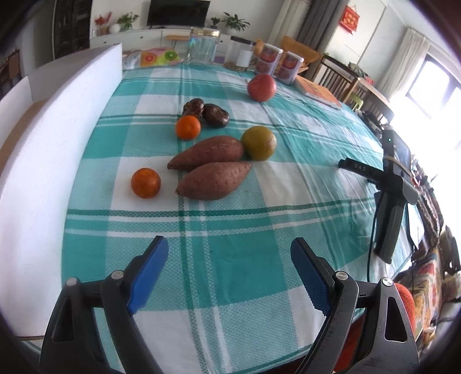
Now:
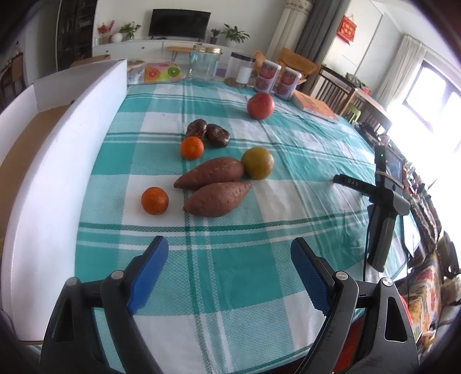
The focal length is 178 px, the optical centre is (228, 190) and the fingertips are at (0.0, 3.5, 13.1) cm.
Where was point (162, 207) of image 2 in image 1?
[153, 189]
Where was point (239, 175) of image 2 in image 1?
[239, 155]
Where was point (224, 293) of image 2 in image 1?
[222, 285]
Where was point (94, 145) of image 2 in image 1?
[86, 128]
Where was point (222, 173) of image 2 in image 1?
[219, 152]
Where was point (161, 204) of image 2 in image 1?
[152, 186]
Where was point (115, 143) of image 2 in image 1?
[107, 126]
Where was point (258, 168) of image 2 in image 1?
[260, 148]
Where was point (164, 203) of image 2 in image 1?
[156, 185]
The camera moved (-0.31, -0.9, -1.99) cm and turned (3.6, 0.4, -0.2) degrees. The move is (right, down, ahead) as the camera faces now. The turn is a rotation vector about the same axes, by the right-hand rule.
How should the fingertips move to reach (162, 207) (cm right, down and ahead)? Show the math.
In image 1: (153, 189)
Lens distortion: too large to triangulate
Depth ~ 18.6 cm
Right of the camera ~ -7.2 cm
Down from the camera ~ 1.8 cm
From the fingertips = (right, down, depth) - fingertips = (-7.2, 1.8, 18.6) - (0.0, 3.5, 13.1) = (-7.2, -1.7, 5.5) cm
If I closed now, would that point be between the fingertips? no
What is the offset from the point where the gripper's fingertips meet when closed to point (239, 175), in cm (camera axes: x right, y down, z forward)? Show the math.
In image 1: (239, 155)
Lens distortion: small
With the camera's turn undone = (239, 155) rotated by (-3.6, -0.4, 0.2) degrees = (238, 167)
Disparity in y = 167 - 175 = -8 px, too small to triangulate
Depth ~ 23.7 cm
Right of the camera = (x - centre x) * depth / focal length = (239 - 228) * 23.7 / 178 = 1.5 cm
Down from the camera = (y - centre y) * depth / focal length = (175 - 190) * 23.7 / 178 = -2.0 cm
From the fingertips = (right, down, depth) - fingertips = (1.5, -2.0, 23.7) - (0.0, 3.5, 13.1) = (1.5, -5.5, 10.6) cm
If I closed now, would that point be between the fingertips? no
